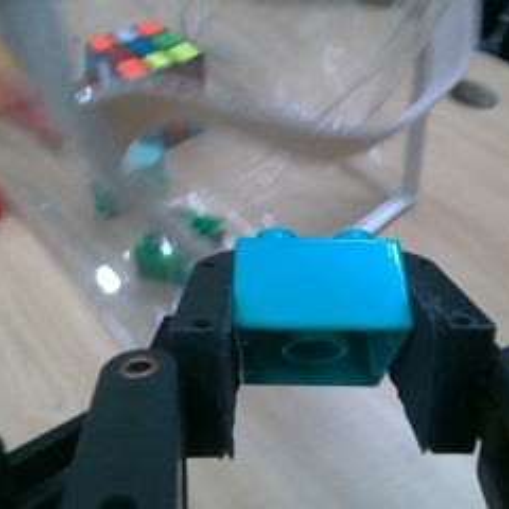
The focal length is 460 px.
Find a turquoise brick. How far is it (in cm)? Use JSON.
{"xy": [319, 308], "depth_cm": 8.6}
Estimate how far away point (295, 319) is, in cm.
8.5
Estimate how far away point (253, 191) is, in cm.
29.4
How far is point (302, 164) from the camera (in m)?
0.316
